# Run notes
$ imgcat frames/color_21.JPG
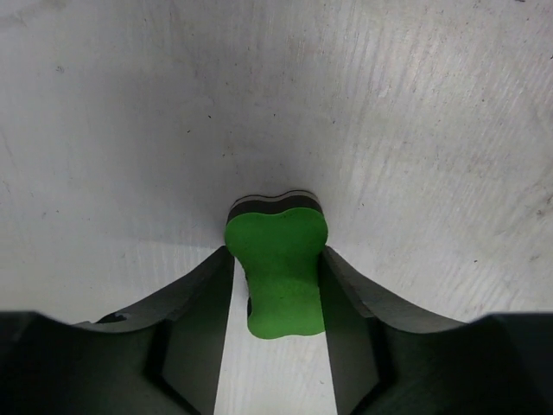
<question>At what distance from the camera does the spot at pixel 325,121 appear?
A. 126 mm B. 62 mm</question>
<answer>A</answer>
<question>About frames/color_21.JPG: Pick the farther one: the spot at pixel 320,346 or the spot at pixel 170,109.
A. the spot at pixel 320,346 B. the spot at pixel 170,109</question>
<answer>A</answer>
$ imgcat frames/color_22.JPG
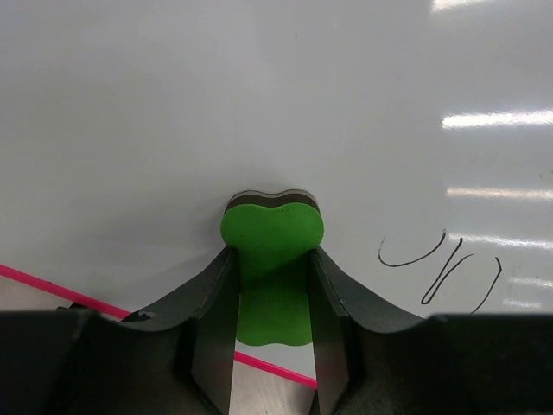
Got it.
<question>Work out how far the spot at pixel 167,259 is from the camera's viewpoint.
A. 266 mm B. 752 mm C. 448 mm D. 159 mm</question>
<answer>D</answer>
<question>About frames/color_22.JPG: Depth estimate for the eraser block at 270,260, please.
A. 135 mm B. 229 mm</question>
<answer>A</answer>
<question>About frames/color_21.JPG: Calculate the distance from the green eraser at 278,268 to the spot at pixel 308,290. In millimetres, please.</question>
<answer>17 mm</answer>
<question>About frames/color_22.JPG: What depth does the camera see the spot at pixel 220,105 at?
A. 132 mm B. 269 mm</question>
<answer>A</answer>
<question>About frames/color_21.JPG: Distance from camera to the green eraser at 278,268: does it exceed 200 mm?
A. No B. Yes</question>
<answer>A</answer>
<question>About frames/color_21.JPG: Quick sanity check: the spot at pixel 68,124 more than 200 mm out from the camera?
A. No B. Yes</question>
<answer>A</answer>
